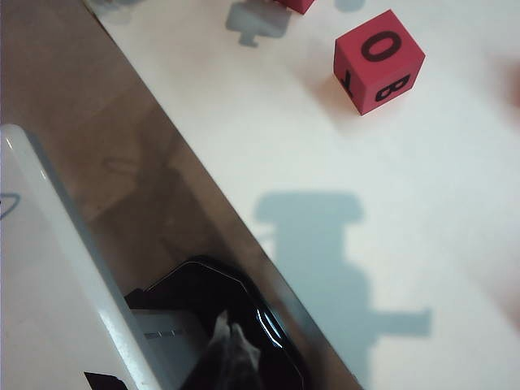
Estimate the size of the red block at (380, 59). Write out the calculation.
Physical size ≈ 6.5 cm
Edges: (341, 83), (413, 40)
Size in pixels = √((413 − 341)² + (83 − 40)²) = 84 px
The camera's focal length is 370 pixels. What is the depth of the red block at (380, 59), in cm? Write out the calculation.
Distance = focal length × physical size / size in pixels = 370 × 6.5 / 84 = 28.6 cm
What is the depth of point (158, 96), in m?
0.37
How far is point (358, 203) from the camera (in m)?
0.31
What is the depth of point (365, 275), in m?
0.30
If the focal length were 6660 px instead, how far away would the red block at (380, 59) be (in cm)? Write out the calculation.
Distance = focal length × physical size / size in pixels = 6660 × 6.5 / 84 = 515.4 cm
